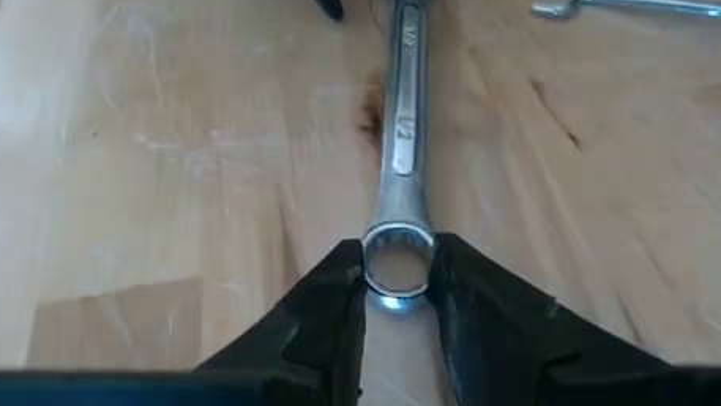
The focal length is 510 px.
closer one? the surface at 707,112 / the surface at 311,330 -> the surface at 311,330
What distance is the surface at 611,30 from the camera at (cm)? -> 14.5 centimetres
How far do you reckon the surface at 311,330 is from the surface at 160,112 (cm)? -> 11.3 centimetres
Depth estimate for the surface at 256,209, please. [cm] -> 13.4 centimetres
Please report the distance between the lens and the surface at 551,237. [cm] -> 11.9 centimetres
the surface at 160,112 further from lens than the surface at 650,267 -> yes
